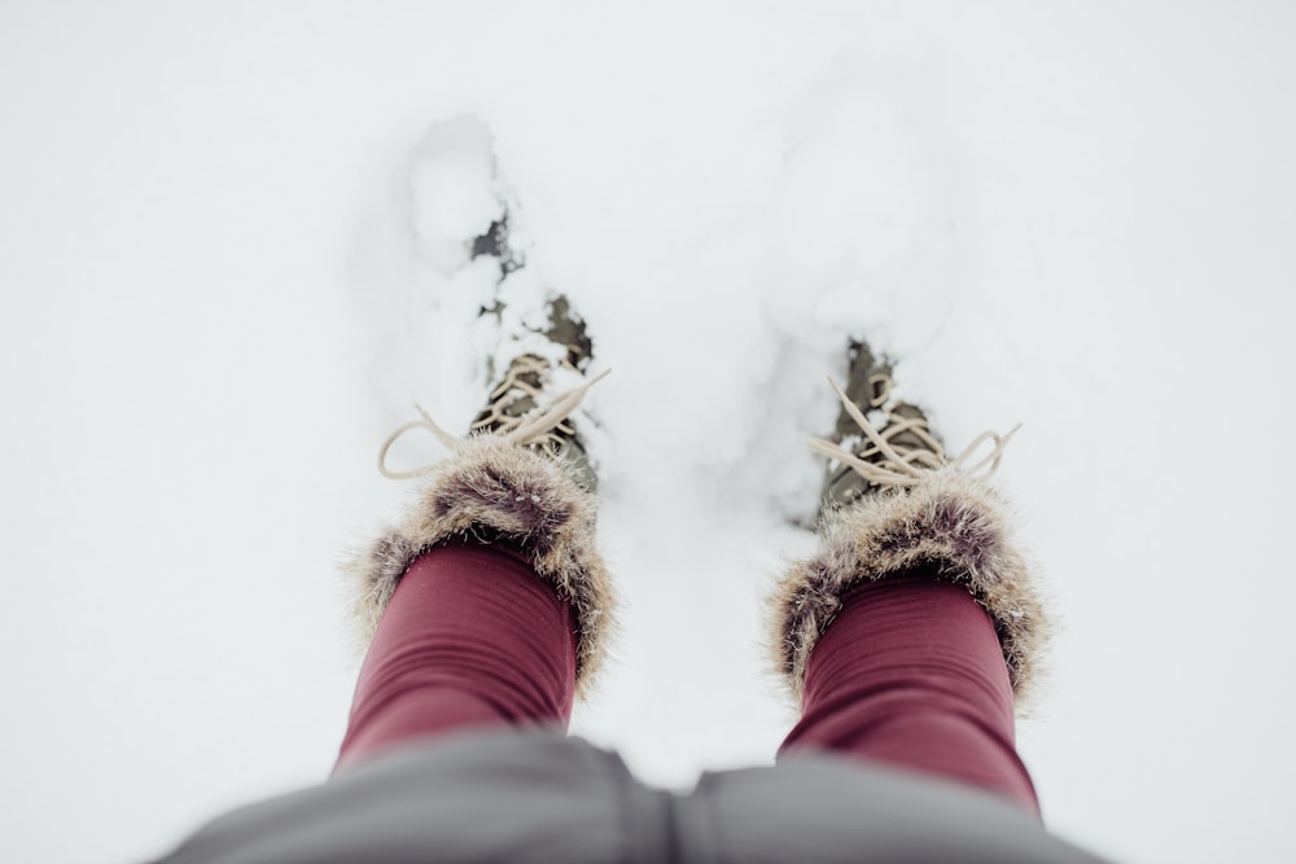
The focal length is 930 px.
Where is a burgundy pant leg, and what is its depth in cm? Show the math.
Pixel: (915, 685)
Endpoints: (830, 626), (1037, 802)
Size in pixels = √((1037 - 830)² + (802 - 626)²) = 272 px
Physical size ≈ 13.3 cm
Distance from the camera = focal length · physical size / size in pixels = 930 · 13.3 / 272 = 45.5 cm
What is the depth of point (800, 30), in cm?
71.1
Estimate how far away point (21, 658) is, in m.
0.719
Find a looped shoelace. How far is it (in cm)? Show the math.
Pixel: (500, 420)
Endpoints: (379, 459), (609, 371)
Size in pixels = √((609 - 379)² + (459 - 371)²) = 246 px
Physical size ≈ 15.8 cm
Distance from the camera = focal length · physical size / size in pixels = 930 · 15.8 / 246 = 59.7 cm
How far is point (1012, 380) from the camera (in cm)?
67.8
